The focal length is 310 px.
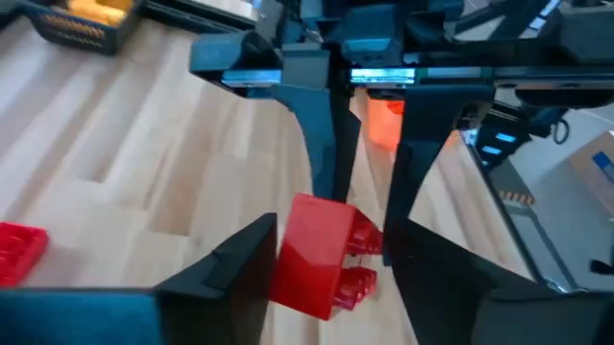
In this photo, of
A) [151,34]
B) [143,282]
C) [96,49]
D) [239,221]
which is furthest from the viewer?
[151,34]

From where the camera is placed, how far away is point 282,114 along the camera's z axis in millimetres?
465

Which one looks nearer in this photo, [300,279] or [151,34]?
[300,279]

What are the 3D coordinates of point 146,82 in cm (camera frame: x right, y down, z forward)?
(-21.7, -12.4, 41.2)

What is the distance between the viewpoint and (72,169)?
30.2 centimetres

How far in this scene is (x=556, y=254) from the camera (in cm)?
193.6

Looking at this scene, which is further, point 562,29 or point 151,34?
point 151,34

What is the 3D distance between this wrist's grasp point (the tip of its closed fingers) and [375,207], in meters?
0.312

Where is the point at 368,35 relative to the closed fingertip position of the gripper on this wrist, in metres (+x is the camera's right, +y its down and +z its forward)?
(0.017, -0.083, 0.032)

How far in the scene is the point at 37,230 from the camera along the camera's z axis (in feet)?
0.782

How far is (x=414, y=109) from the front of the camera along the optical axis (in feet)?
0.513

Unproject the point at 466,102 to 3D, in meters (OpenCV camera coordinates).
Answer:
(0.076, -0.036, 0.149)

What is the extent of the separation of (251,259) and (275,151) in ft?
1.136

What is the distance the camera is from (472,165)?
1.833ft

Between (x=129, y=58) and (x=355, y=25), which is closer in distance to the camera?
(x=355, y=25)

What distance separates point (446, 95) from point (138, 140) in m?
0.327

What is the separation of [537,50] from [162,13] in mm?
546

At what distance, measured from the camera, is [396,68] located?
155mm

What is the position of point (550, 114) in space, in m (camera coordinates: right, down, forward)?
(0.533, -0.135, 0.680)

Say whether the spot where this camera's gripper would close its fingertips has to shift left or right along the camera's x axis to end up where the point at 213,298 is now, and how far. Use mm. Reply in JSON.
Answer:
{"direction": "left", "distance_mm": 26}

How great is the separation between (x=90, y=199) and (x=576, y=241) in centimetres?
274.8

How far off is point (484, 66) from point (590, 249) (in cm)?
272.4

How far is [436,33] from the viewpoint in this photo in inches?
5.73

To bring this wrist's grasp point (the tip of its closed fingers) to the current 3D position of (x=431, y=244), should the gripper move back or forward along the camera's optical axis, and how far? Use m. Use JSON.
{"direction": "back", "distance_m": 0.028}

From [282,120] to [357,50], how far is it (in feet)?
1.040

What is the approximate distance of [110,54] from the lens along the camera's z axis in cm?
41.4

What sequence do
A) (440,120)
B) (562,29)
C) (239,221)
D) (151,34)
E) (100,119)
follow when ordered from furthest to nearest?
(151,34) → (100,119) → (239,221) → (440,120) → (562,29)
